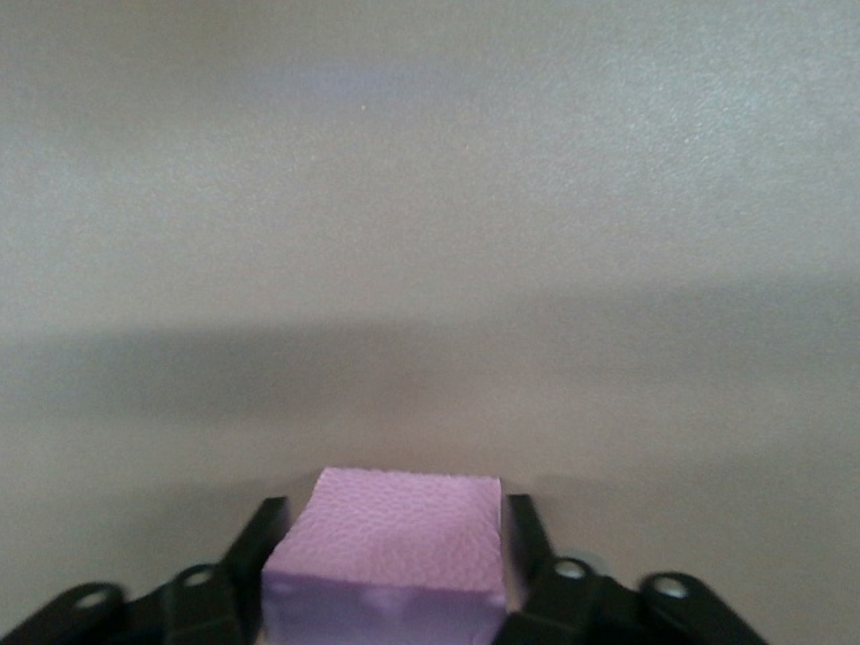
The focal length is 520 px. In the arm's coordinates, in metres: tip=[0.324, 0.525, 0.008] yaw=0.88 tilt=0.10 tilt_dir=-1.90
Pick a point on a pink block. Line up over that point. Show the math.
Pink block: pixel (403, 543)
Spot straight below the gripper: (399, 513)
Gap right in the image ≈ 0.007 m
Gap up in the image ≈ 0.009 m (measured parallel to the ground, though from here the point appears below the landing spot)
Image right, in the arm's axes = (cos(yaw), sin(yaw)) = (cos(0.88), sin(0.88)) = (0.637, 0.771)
Image up, in the arm's axes = (-sin(yaw), cos(yaw)) = (-0.771, 0.637)
Move = gap right * image right + gap up * image up = 0.007 * (0.637, 0.771) + 0.009 * (-0.771, 0.637) = (-0.002, 0.011) m
Target = tip + move = (0.324, 0.525) + (-0.002, 0.011) = (0.322, 0.536) m
Length of the move = sqrt((-0.002)^2 + 0.011^2) = 0.011 m
Lined up already (within 0.02 m)? 0.011 < 0.02, so yes
